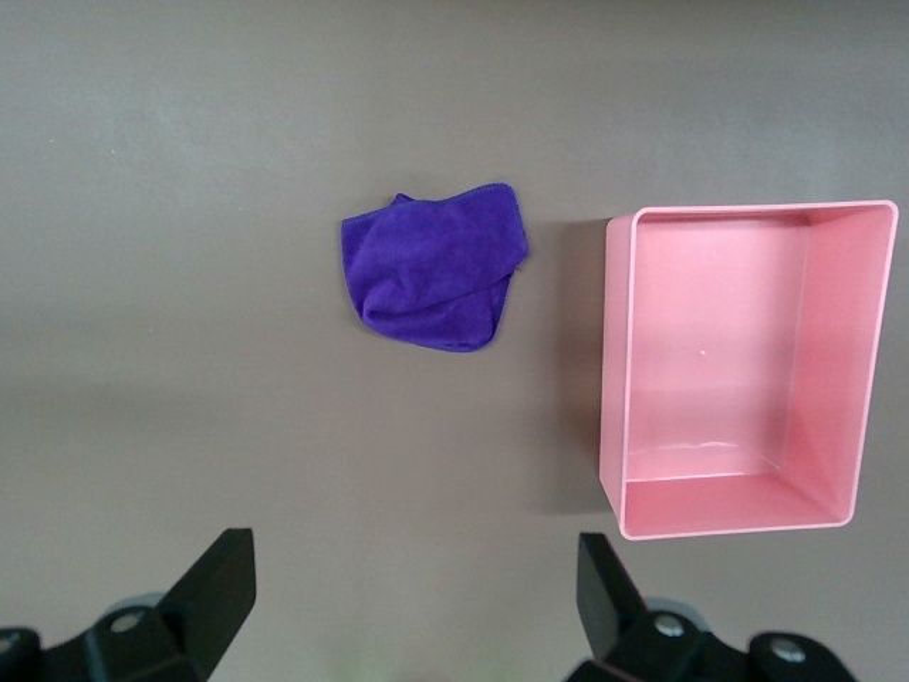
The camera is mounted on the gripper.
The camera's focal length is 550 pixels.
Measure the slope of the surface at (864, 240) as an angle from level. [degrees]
88
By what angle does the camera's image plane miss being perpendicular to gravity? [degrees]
13
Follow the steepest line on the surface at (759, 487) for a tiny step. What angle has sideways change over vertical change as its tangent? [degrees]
6
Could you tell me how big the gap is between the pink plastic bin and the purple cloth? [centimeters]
7.8
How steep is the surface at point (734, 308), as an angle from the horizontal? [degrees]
1
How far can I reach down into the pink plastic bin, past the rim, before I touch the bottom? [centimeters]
9.3
